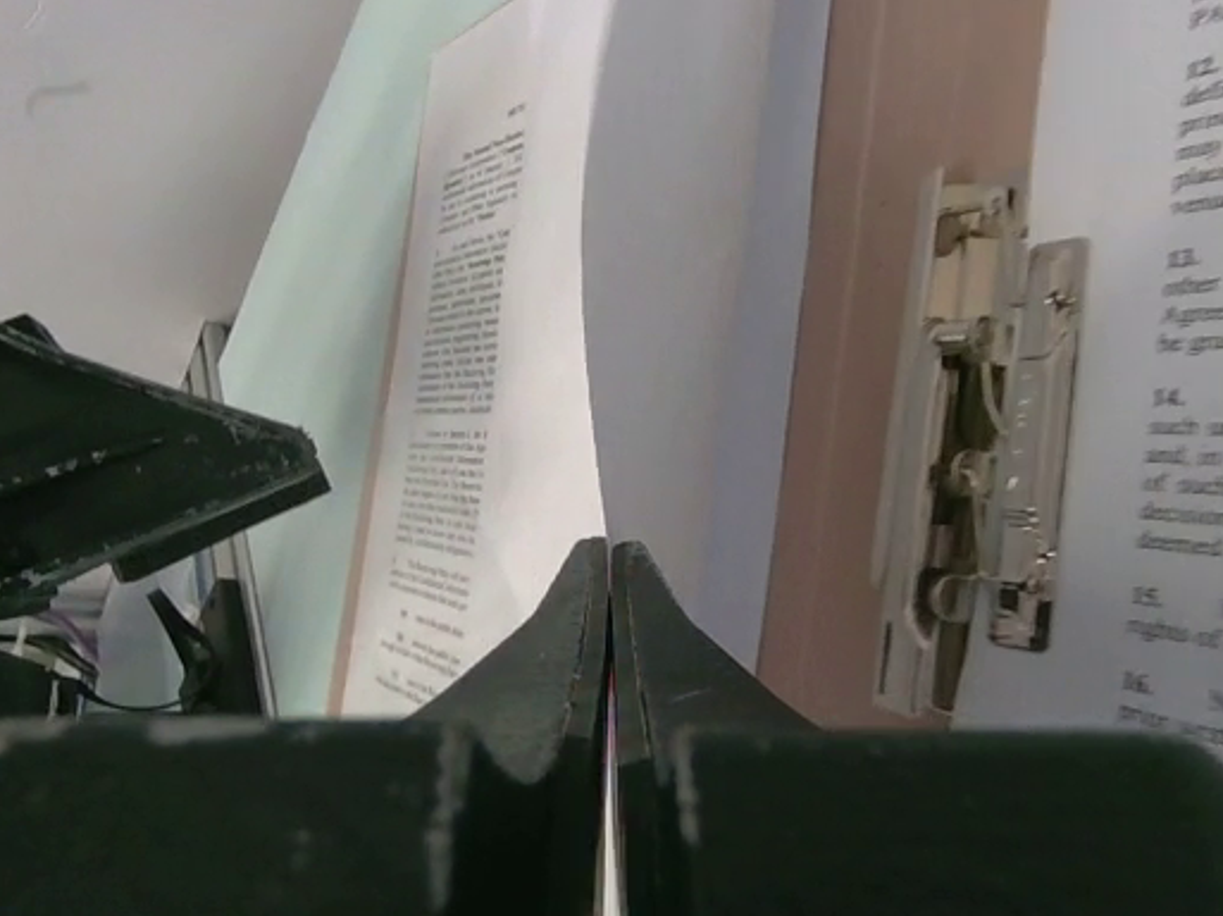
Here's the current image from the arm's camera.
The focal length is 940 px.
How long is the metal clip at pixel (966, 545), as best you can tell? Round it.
Roughly 10 cm.
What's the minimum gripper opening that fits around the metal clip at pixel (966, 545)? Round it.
Roughly 3 cm.
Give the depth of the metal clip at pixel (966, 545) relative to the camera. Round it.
Roughly 16 cm.
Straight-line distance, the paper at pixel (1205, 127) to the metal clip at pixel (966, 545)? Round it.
Roughly 8 cm.
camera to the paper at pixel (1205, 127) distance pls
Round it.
Roughly 15 cm.
